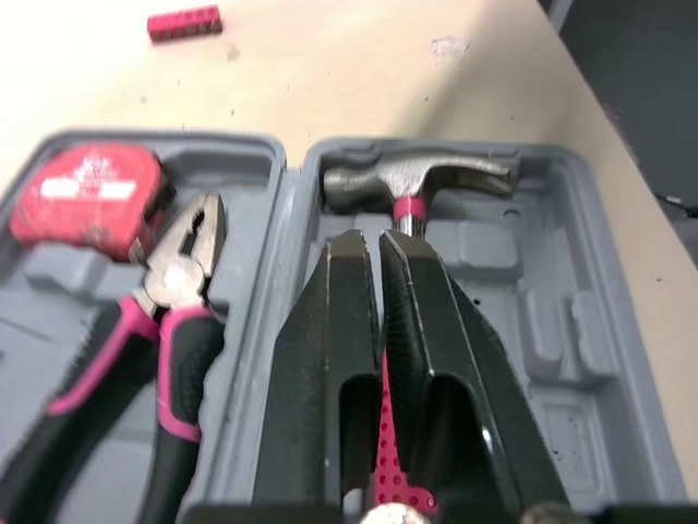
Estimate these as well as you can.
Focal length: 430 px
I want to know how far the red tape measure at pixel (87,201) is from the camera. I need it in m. Roughly 0.16 m.
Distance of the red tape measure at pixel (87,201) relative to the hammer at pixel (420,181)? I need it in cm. It comes to 13 cm.
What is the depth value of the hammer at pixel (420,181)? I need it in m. The hammer at pixel (420,181) sits about 0.17 m away.
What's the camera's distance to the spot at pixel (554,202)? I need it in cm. Depth: 18 cm.
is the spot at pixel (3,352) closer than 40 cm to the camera Yep.
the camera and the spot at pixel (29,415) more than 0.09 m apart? Yep.
